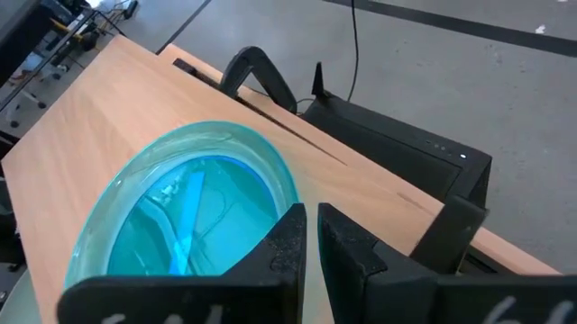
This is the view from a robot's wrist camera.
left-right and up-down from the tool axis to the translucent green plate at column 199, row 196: Left 6.6 cm, down 2.9 cm
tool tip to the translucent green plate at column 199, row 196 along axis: 7.1 cm
